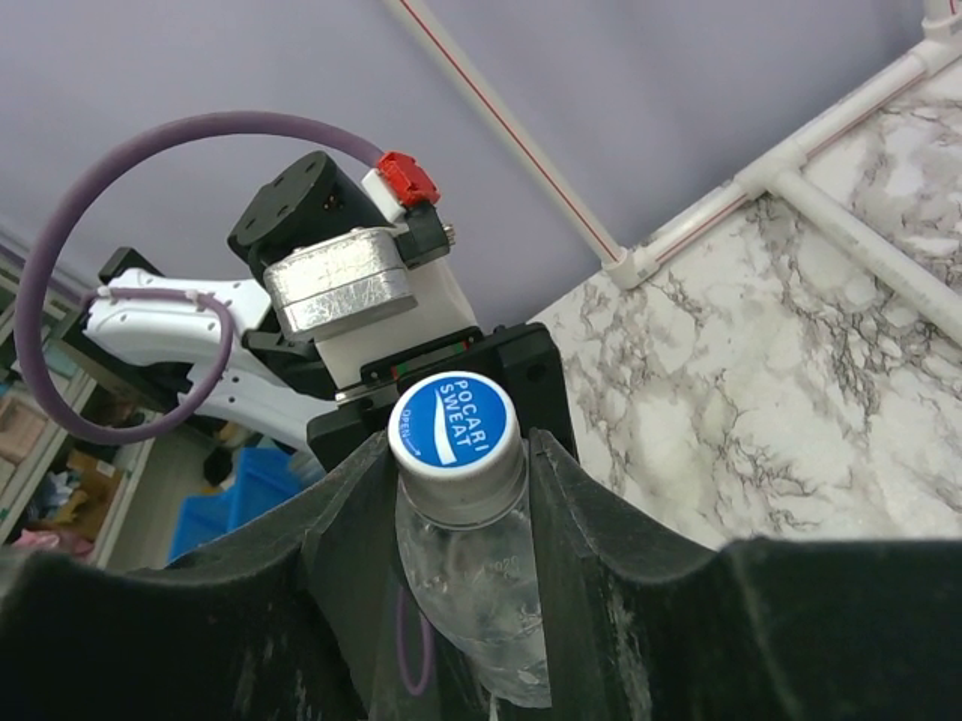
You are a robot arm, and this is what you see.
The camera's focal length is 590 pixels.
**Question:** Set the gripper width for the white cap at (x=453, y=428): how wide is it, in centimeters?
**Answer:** 2.6 centimetres.

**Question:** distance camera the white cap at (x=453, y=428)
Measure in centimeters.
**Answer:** 12.9 centimetres.

